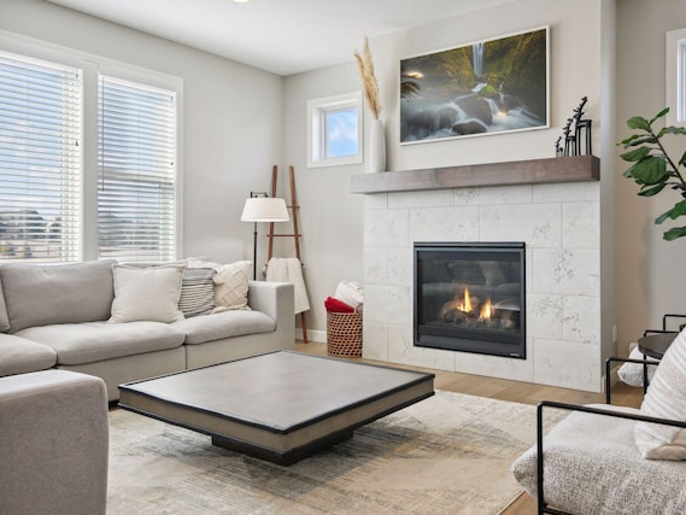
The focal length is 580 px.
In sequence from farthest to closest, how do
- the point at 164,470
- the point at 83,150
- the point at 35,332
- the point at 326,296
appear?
the point at 326,296 > the point at 83,150 > the point at 35,332 > the point at 164,470

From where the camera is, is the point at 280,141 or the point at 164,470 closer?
the point at 164,470

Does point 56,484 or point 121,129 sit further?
point 121,129

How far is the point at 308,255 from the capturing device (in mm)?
5927

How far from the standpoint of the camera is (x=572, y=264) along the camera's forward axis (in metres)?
3.90

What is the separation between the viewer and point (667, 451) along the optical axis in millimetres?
1491

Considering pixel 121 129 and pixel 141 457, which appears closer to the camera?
pixel 141 457

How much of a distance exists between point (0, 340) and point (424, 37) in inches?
145

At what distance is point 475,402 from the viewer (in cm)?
354

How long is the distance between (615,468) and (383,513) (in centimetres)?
91

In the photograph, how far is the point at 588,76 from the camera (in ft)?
12.7

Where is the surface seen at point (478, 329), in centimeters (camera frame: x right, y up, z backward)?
(103, -55, -437)

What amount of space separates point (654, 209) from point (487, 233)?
47.0 inches

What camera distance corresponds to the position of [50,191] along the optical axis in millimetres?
4250

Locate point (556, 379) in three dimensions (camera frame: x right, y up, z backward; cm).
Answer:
(148, -85, -397)

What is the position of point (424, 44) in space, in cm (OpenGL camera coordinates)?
(66, 173, -465)

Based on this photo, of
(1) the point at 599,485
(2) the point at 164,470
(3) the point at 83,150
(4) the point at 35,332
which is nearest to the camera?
(1) the point at 599,485

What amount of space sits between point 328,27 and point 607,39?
2.13 metres

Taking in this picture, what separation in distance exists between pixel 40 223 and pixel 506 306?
3440mm

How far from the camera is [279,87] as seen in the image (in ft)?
20.0

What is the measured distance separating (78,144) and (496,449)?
3.65 m

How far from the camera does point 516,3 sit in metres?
4.19

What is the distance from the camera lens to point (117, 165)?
468 cm
